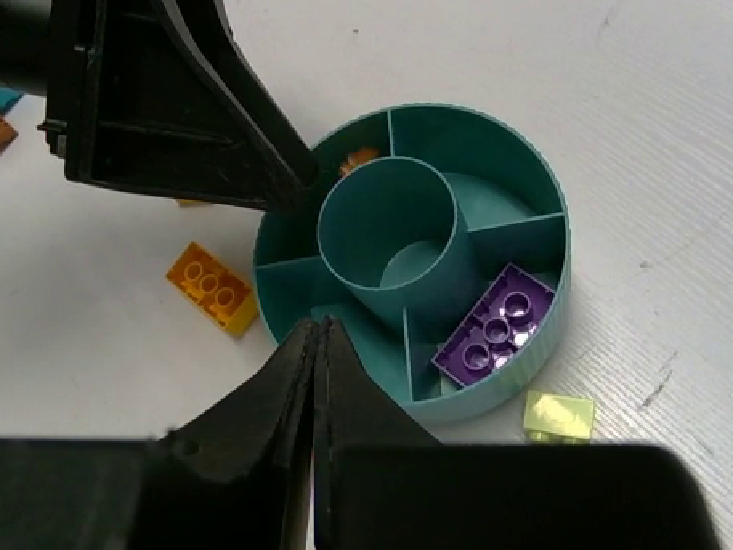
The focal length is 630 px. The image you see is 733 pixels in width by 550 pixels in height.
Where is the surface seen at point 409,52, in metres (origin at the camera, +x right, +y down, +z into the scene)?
(0.030, -0.158, 0.443)

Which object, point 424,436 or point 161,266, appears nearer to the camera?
point 424,436

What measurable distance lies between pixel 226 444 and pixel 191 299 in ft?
1.121

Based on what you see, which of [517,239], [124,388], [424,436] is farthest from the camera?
[124,388]

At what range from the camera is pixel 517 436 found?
1.099 feet

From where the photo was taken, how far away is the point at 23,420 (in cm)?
43.6

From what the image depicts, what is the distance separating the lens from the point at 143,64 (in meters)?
0.225

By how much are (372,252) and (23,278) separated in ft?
1.021

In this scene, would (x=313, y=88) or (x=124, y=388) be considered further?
(x=313, y=88)

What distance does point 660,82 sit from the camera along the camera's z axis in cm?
37.8

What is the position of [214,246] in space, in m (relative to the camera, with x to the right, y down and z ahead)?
(-0.107, -0.020, 0.436)

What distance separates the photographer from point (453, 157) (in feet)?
1.146

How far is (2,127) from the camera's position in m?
0.540

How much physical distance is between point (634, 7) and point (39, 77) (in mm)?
353

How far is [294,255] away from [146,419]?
0.535 ft

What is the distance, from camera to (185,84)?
22.9 centimetres

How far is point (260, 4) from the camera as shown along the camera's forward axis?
0.507 metres

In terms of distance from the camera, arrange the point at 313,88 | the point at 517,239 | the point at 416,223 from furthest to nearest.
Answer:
the point at 313,88, the point at 416,223, the point at 517,239

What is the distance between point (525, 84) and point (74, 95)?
28.4 cm

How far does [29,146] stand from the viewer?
21.08 inches

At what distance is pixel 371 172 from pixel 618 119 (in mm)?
183

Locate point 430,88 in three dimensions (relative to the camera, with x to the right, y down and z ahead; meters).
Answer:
(0.043, -0.127, 0.427)
